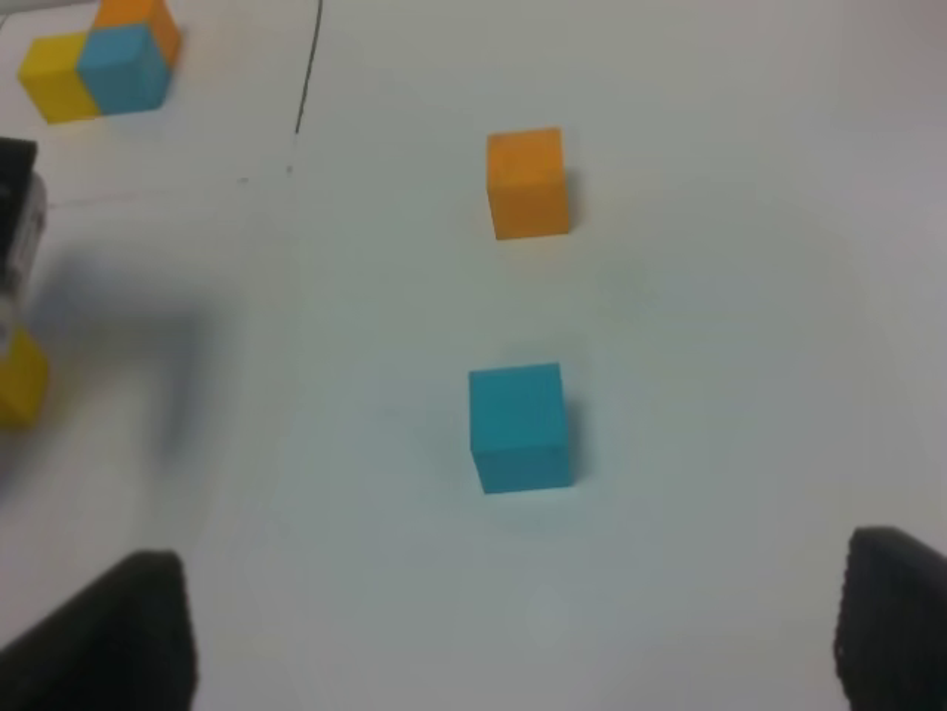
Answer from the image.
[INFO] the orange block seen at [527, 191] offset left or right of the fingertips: Right by 3.4 cm.
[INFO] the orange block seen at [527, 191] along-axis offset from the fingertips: 35.8 cm.
